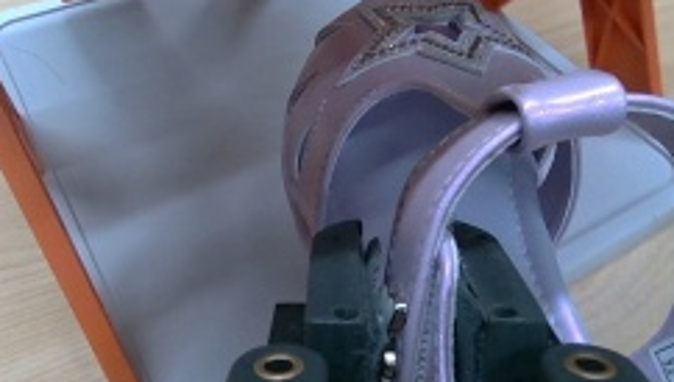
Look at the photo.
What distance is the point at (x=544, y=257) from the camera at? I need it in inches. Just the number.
5.3

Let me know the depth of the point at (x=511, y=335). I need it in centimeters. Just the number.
7.2

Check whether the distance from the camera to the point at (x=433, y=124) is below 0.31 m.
Yes

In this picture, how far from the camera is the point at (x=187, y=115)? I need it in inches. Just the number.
10.4

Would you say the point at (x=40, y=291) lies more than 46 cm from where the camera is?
No

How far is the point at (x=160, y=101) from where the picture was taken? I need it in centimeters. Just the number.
27.0

